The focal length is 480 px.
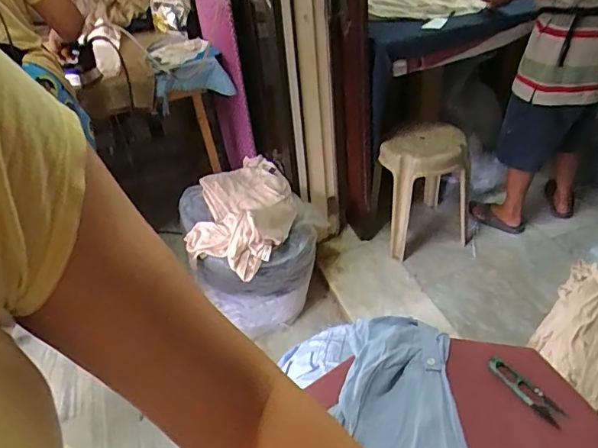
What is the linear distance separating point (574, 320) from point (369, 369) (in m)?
0.565

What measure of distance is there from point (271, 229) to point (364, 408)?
1.055 m

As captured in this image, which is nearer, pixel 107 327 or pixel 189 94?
pixel 107 327

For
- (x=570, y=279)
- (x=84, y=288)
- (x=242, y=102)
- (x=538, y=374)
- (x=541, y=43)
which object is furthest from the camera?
(x=242, y=102)

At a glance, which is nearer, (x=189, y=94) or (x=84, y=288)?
(x=84, y=288)

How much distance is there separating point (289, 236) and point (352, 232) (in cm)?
48.4

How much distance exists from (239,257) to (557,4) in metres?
1.279

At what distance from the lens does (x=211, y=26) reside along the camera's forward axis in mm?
1718

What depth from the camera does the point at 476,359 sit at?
0.604 meters

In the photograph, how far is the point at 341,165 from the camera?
1933 mm

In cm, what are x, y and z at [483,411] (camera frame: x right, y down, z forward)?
(21.3, 21.7, 55.8)

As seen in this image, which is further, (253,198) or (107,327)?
(253,198)

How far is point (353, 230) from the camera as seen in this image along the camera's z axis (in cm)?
201.3

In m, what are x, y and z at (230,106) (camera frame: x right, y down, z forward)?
(-0.258, -0.442, 1.822)

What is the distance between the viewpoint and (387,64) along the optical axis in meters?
1.554

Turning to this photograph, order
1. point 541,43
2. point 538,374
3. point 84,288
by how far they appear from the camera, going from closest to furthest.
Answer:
point 84,288
point 538,374
point 541,43

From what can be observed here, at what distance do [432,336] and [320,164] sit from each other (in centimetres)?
122.1

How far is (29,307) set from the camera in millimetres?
250

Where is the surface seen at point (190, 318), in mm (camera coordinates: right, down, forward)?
(-68, 60, 305)

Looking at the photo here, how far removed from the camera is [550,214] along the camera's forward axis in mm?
2015

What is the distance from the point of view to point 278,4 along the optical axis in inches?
57.92

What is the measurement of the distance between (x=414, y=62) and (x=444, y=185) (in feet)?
2.256

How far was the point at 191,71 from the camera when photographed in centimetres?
163.9
